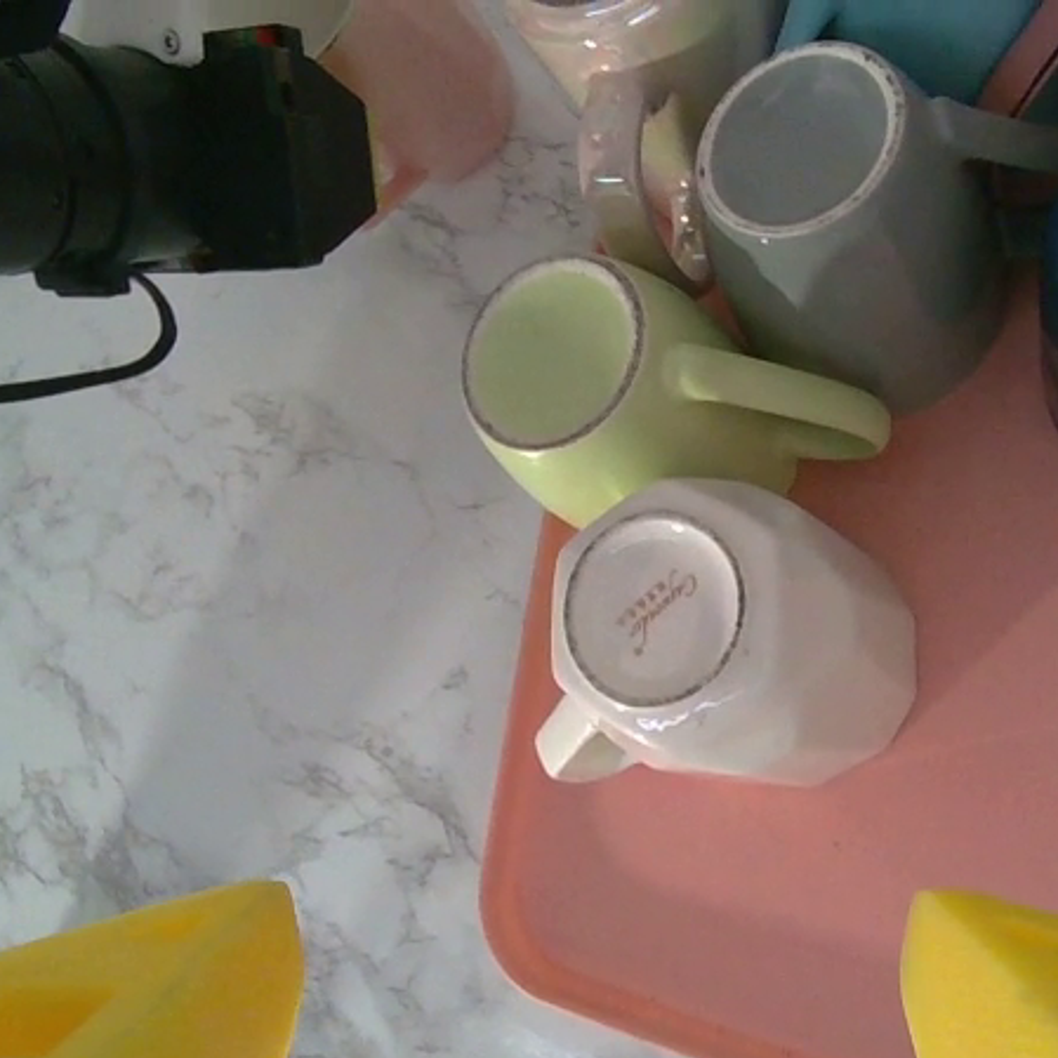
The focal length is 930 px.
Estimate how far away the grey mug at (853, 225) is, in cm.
23.2
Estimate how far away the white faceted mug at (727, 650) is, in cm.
22.1
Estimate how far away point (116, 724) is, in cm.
46.8
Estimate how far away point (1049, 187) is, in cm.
25.0
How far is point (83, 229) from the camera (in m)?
0.236
